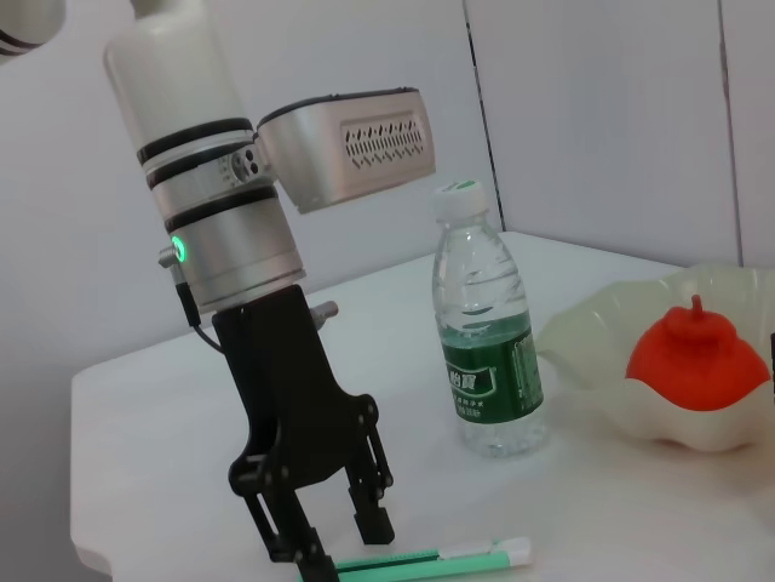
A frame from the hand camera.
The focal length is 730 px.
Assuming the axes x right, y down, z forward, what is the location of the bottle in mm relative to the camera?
[51, 6, 445]

